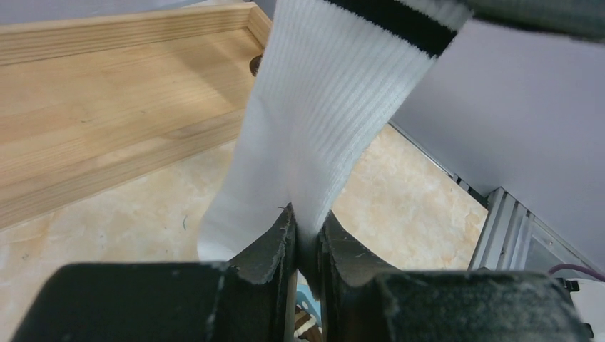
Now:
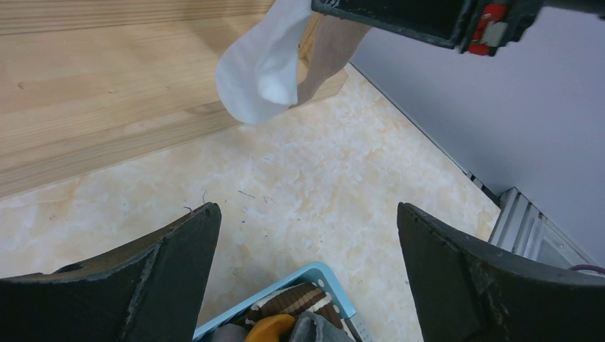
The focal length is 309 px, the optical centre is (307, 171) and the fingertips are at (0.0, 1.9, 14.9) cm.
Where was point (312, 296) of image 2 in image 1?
[296, 320]
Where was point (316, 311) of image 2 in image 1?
[300, 336]
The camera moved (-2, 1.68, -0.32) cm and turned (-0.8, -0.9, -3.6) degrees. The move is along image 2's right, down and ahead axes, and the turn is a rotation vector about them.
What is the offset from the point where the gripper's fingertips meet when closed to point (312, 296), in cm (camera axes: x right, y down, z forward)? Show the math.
Match in image 1: (296, 320)
Lens distortion: small
With the camera's turn undone = (296, 320) rotated by (0.8, 0.9, 3.6) degrees = (292, 314)
Disparity in x = 292 − 312 = -20 px
Pixels from centre = 292 − 307 = -15 px
Depth = (focal length × move right − pixels from centre × move ahead) / disparity = (309 × (-2) − (-15) × (-0.32)) / (-20) = (-618 − 4.8) / (-20) = -622.8 / (-20) = 31.1 cm
Right of the camera = (x − centre x) × depth / focal length = (312 − 307) × 31.1 / 309 = 0.5 cm
Down from the camera = (y − centre y) × depth / focal length = (296 − 171) × 31.1 / 309 = 12.6 cm
From the fingertips = (right, down, depth) − fingertips = (0.5, 12.6, 31.1) − (0.0, 1.9, 14.9) = (0.5, 10.7, 16.2) cm
Would the fingertips close on that exact spot? no
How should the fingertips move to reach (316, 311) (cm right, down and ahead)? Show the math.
Match in image 1: (300, 336)
Lens distortion: small
With the camera's turn undone = (300, 336) rotated by (0.8, 0.9, 3.6) degrees = (295, 330)
Disparity in x = 295 − 316 = -21 px
Pixels from centre = 295 − 307 = -12 px
Depth = (focal length × move right − pixels from centre × move ahead) / disparity = (309 × (-2) − (-12) × (-0.32)) / (-21) = (-618 − 3.84) / (-21) = -621.84 / (-21) = 29.6 cm
Right of the camera ≈ 0.9 cm
Down from the camera ≈ 13.6 cm
From the fingertips = (right, down, depth) − fingertips = (0.9, 13.6, 29.6) − (0.0, 1.9, 14.9) = (0.9, 11.7, 14.7) cm
Would the fingertips close on that exact spot? no
